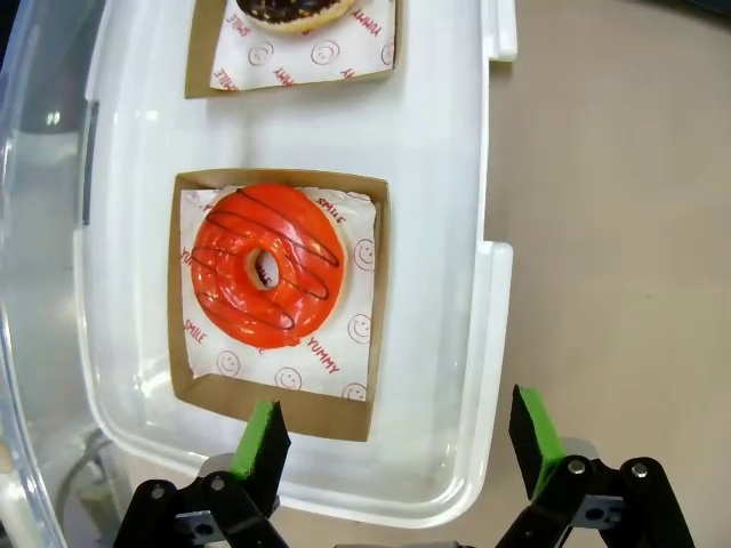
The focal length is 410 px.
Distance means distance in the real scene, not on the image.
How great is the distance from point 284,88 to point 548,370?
23.9 centimetres

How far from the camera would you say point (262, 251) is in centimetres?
22.7

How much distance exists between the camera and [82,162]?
10.34 inches

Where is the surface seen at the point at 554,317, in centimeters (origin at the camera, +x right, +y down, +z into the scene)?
(11.2, 2.2, 22.7)

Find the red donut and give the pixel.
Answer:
[265,273]

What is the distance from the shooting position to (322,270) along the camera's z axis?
8.39 inches

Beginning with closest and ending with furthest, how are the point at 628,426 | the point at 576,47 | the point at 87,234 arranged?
the point at 576,47
the point at 628,426
the point at 87,234

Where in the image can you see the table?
(617, 206)

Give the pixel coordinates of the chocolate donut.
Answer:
(291, 10)

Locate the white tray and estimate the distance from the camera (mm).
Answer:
(440,218), 230 mm

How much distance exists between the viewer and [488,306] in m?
0.21

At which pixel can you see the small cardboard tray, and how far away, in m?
(298, 414), 0.246 m

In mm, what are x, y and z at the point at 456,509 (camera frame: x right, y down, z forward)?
(57, 143, 227)

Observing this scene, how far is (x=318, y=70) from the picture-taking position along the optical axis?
230 mm

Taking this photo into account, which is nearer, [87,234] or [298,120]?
[298,120]

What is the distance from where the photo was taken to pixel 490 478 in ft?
0.81

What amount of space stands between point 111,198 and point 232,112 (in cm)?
12.3

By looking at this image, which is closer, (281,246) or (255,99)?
(281,246)

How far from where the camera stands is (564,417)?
232 mm

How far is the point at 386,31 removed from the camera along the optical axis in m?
0.22

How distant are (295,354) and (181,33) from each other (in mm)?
251

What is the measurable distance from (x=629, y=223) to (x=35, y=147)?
1.348ft
